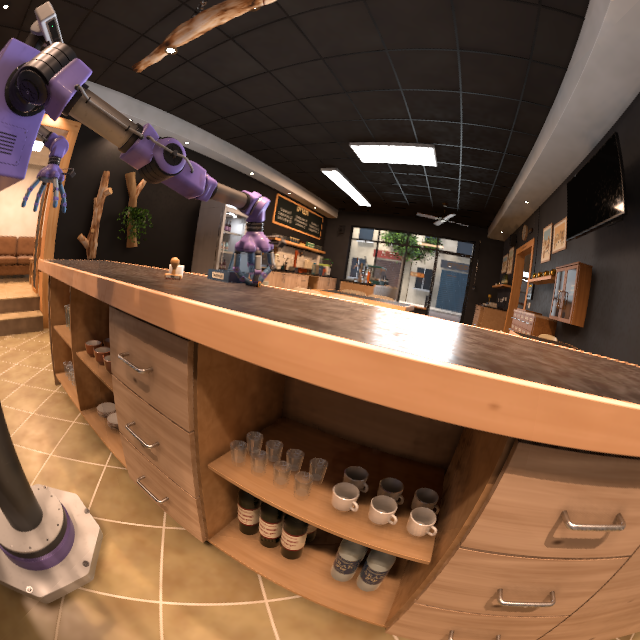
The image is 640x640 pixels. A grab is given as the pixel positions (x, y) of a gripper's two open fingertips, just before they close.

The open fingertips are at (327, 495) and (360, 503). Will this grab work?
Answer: Yes

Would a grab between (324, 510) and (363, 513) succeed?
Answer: No

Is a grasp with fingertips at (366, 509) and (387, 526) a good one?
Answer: Yes

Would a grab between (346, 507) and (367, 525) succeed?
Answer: No

